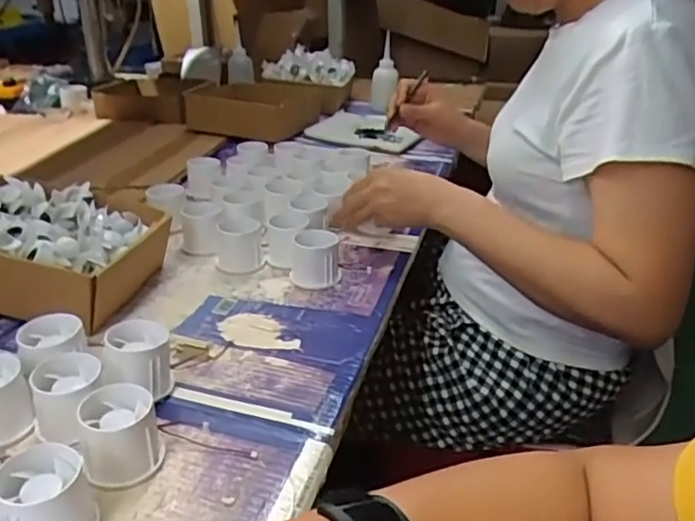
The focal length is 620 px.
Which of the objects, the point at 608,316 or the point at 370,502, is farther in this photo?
the point at 608,316

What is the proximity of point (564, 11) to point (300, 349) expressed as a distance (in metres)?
0.521

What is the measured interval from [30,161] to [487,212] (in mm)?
893

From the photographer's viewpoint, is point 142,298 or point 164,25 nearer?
point 142,298

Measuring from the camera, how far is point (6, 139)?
1.105 metres

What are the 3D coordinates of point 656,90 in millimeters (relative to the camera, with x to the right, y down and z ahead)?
(275, -151, 563)

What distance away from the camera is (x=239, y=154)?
3.211 ft

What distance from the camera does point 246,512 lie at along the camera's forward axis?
40.9cm

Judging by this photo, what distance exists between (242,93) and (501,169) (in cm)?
76.6

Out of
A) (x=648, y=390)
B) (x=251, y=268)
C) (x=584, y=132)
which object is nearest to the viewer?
(x=584, y=132)

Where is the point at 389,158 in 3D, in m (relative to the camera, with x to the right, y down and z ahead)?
(0.075, -0.182, 1.099)

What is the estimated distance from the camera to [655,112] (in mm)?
562

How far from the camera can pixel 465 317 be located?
2.706 ft

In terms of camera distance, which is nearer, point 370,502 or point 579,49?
point 370,502

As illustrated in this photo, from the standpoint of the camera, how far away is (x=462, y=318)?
0.826m

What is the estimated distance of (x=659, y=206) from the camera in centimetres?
58.1

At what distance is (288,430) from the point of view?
0.483 metres

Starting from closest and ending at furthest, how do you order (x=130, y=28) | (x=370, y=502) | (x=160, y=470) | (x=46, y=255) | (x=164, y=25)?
(x=370, y=502) → (x=160, y=470) → (x=46, y=255) → (x=130, y=28) → (x=164, y=25)

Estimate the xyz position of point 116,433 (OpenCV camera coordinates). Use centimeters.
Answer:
(-15.5, 11.6, 40.6)

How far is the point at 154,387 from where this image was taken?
495 mm

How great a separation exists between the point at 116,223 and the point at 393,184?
0.321m

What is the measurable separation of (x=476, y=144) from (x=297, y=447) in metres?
0.670

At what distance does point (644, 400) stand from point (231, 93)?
98.7 cm
